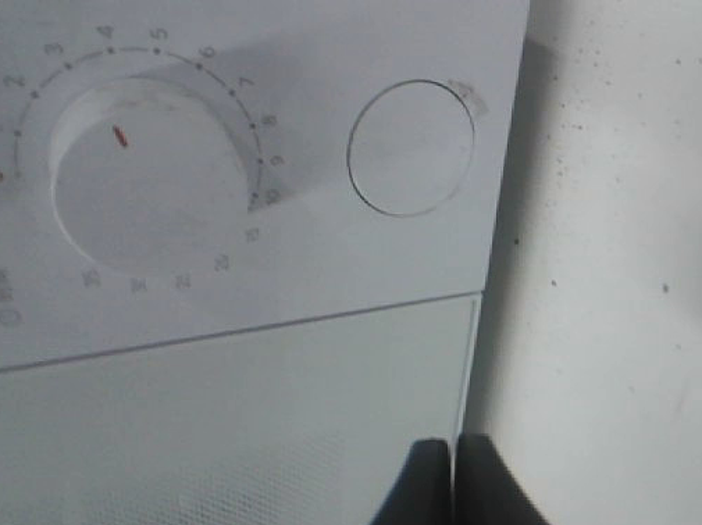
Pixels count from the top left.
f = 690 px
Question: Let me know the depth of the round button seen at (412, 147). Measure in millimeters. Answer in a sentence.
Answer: The range from the camera to the round button seen at (412, 147) is 171 mm.

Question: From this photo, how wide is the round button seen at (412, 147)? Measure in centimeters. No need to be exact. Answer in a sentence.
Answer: In reality, the round button seen at (412, 147) is 3 cm wide.

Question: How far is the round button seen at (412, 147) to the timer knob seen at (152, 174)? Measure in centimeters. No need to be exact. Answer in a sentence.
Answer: The 3D distance between the round button seen at (412, 147) and the timer knob seen at (152, 174) comes to 6 cm.

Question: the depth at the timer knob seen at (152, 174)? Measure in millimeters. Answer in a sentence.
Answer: From where the picture was taken, the timer knob seen at (152, 174) is about 134 mm away.

